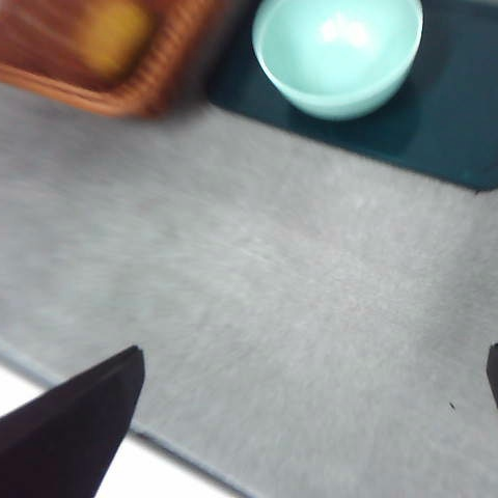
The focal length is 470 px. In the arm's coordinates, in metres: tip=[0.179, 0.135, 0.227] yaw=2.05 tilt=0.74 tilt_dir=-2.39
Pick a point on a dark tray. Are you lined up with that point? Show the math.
Dark tray: at (460, 119)
Spot straight below the gripper: (386, 391)
Gap right in the picture ~ 0.063 m
Gap up in the picture ~ 0.197 m
Picture right, in the arm's axes = (cos(yaw), sin(yaw)) = (cos(2.05), sin(2.05)) = (-0.461, 0.887)
Picture up, in the arm's axes = (-sin(yaw), cos(yaw)) = (-0.887, -0.461)
Move = gap right * picture right + gap up * picture up = 0.063 * (-0.461, 0.887) + 0.197 * (-0.887, -0.461) = (-0.204, -0.035) m
New position = tip + move = (0.179, 0.135) + (-0.204, -0.035) = (-0.025, 0.100) m
Distance to move = sqrt((-0.204)**2 + (-0.035)**2) = 0.207 m
Lined up (within 0.02 m)? 0.207 >= 0.02, so no
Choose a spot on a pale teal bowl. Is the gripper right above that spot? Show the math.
Pale teal bowl: at (338, 56)
Spot straight below the gripper: (386, 391)
Gap right in the picture ~ -0.027 m
Gap up in the picture ~ 0.261 m
Picture right, in the arm's axes = (cos(yaw), sin(yaw)) = (cos(2.05), sin(2.05)) = (-0.461, 0.887)
Picture up, in the arm's axes = (-sin(yaw), cos(yaw)) = (-0.887, -0.461)
Move = gap right * picture right + gap up * picture up = -0.027 * (-0.461, 0.887) + 0.261 * (-0.887, -0.461) = (-0.219, -0.144) m
New position = tip + move = (0.179, 0.135) + (-0.219, -0.144) = (-0.040, -0.009) m
Distance to move = sqrt((-0.219)**2 + (-0.144)**2) = 0.262 m
Lined up (within 0.02 m)? 0.262 >= 0.02, so no
